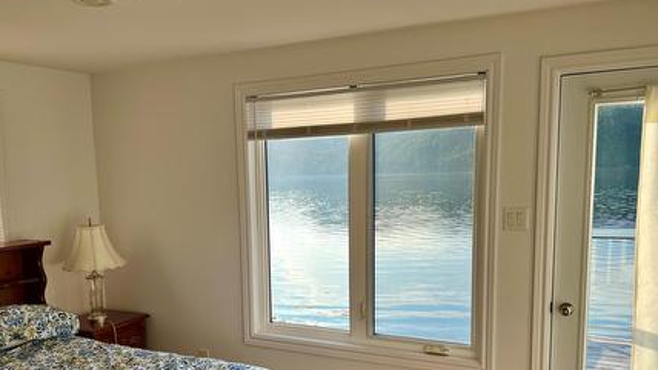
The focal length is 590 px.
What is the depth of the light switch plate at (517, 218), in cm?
298.8
